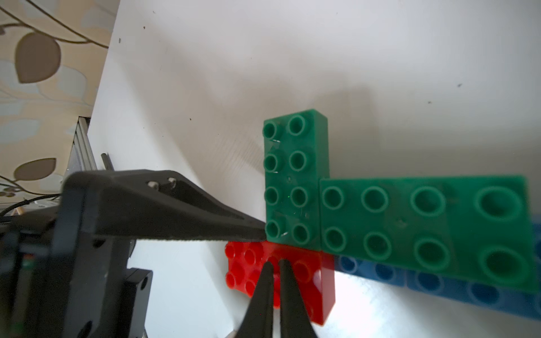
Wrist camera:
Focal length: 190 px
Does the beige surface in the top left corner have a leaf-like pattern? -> Yes, it does.
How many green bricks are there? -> Two
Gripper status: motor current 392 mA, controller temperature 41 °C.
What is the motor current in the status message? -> 392 mA
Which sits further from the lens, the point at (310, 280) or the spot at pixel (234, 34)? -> The spot at pixel (234, 34)
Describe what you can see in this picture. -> Green, blue and red toy building bricks with round studs sit on a pale surface. A black gripper reaches in from the lower left, with its fingers near the red part. A beige patterned surface shows in the top left corner.
